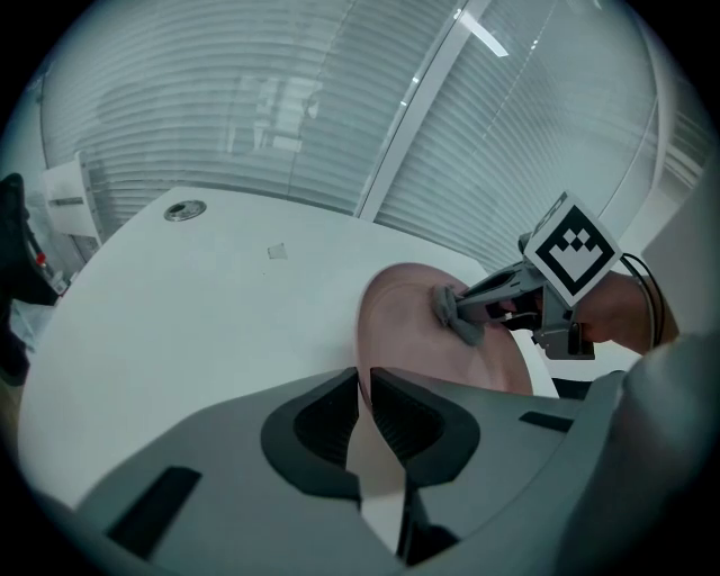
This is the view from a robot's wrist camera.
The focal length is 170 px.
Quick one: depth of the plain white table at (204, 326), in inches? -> I'd estimate 4.1 inches.
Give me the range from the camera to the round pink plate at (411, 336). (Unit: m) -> 0.158 meters from the camera.
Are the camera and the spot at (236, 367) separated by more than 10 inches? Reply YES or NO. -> NO
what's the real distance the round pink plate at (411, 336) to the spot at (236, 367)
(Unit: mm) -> Best guess: 150 millimeters.
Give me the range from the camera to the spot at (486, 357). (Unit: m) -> It's roughly 0.175 meters from the lens.
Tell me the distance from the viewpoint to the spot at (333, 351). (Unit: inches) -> I'd estimate 5.5 inches.
